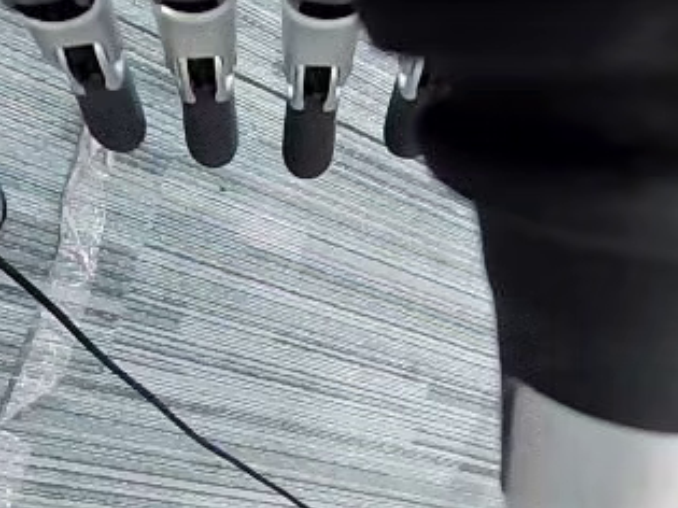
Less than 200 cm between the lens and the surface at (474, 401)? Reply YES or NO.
YES.
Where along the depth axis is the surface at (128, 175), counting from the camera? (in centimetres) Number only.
58.8
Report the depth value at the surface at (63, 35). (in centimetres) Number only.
11.0
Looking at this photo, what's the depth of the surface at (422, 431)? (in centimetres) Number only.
77.5
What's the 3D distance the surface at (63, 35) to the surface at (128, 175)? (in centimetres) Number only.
50.2
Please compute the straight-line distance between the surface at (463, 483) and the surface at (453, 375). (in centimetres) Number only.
14.5
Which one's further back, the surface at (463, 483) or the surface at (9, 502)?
surface at (463, 483)
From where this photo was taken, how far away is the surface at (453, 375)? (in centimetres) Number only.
78.4
